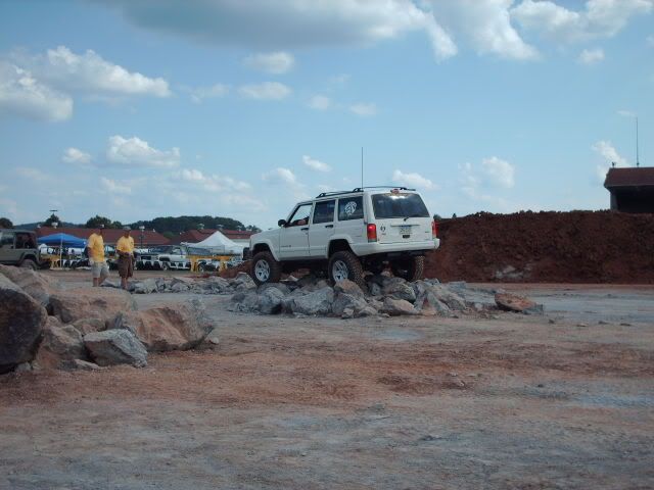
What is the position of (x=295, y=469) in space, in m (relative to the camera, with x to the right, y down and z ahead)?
(-0.19, 1.38, 4.63)

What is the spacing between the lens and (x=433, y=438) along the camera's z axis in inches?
208

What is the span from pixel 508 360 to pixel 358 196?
7.26 m

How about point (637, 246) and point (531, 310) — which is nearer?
point (531, 310)

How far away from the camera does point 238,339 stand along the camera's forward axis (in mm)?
10586

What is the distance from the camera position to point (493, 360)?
862 centimetres

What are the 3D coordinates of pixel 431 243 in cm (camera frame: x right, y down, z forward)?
(217, -3, 1560)

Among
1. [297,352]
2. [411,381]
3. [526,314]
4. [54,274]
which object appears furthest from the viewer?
[54,274]

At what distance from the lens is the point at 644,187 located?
41062mm

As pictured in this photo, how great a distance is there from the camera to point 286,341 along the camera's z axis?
10547 millimetres

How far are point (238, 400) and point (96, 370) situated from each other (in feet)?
6.29

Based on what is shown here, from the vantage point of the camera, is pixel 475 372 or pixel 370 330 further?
pixel 370 330

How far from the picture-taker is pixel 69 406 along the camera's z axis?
6.29 meters

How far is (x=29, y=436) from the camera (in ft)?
17.7

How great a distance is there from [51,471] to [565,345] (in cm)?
697

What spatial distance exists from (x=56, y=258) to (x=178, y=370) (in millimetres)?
41418

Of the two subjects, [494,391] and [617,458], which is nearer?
[617,458]

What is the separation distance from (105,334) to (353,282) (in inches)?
293

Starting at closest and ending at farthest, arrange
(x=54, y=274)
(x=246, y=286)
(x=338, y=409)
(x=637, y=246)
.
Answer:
(x=338, y=409) < (x=246, y=286) < (x=637, y=246) < (x=54, y=274)

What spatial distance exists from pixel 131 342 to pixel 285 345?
2557 mm

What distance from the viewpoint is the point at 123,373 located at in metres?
7.67

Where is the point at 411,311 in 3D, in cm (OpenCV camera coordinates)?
(151, 120, 1354)

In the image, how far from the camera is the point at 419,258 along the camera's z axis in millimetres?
16578
